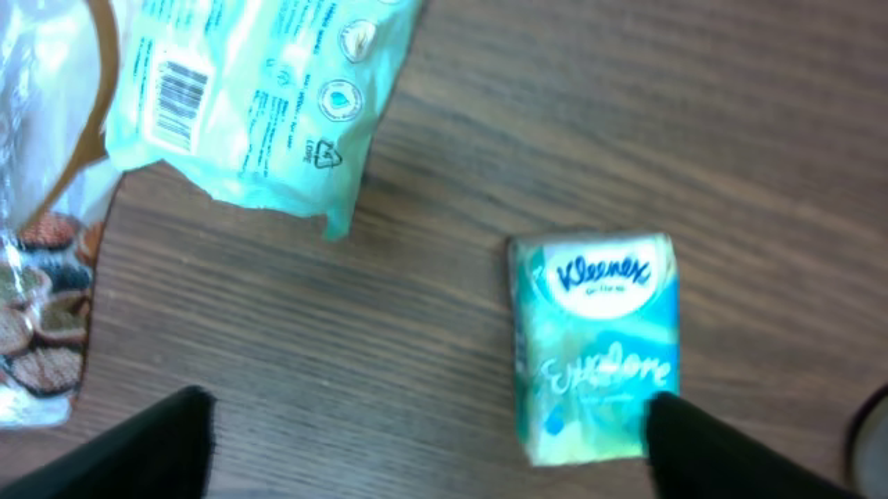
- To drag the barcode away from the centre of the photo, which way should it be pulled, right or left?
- Left.
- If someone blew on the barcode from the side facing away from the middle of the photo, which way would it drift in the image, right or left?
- Right.
